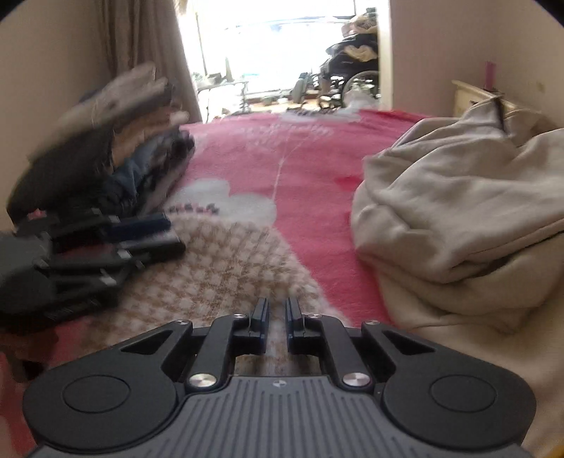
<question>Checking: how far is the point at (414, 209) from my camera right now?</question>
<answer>20.3 centimeters</answer>
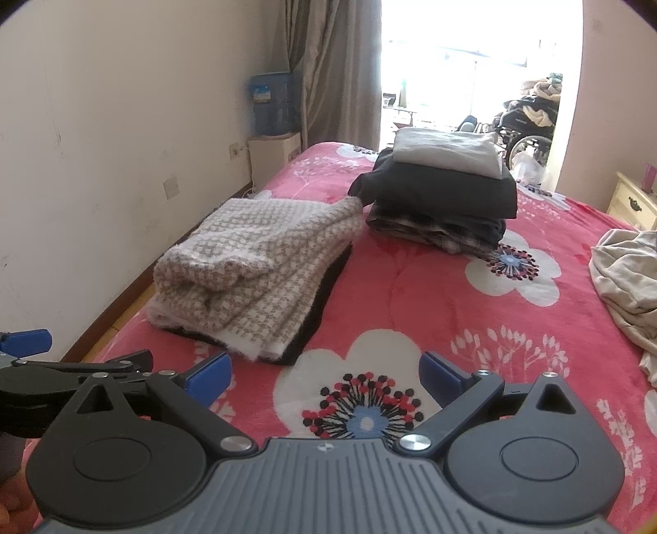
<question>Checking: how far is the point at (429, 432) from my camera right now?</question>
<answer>6.1 centimeters</answer>
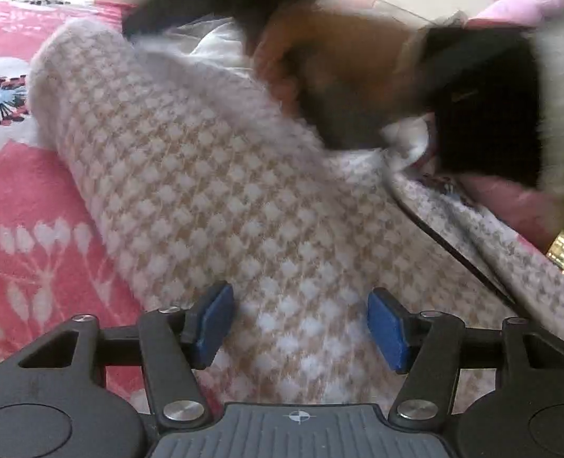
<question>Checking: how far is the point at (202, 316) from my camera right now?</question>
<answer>10.8 centimeters</answer>
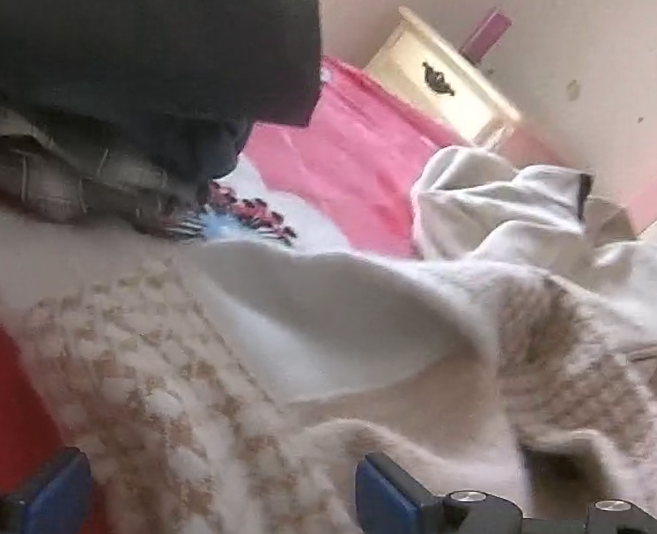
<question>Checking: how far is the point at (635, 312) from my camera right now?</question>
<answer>59.9 centimeters</answer>
